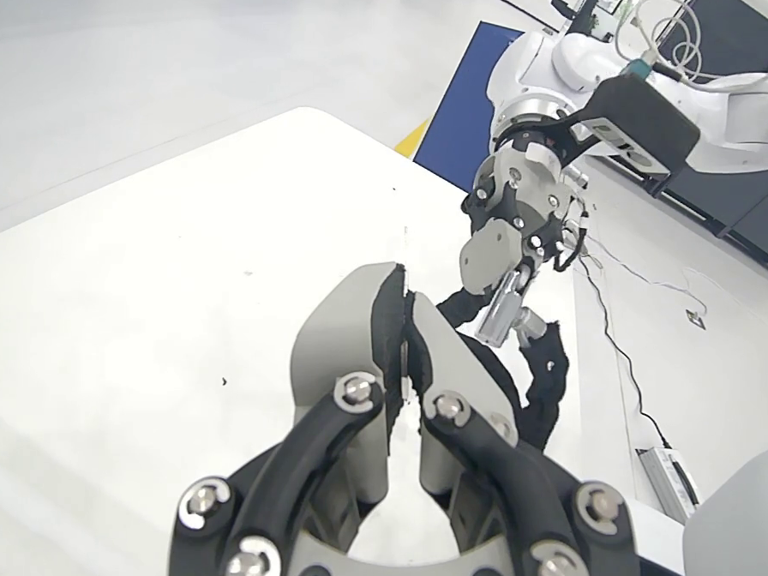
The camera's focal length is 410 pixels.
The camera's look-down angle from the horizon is 39°.
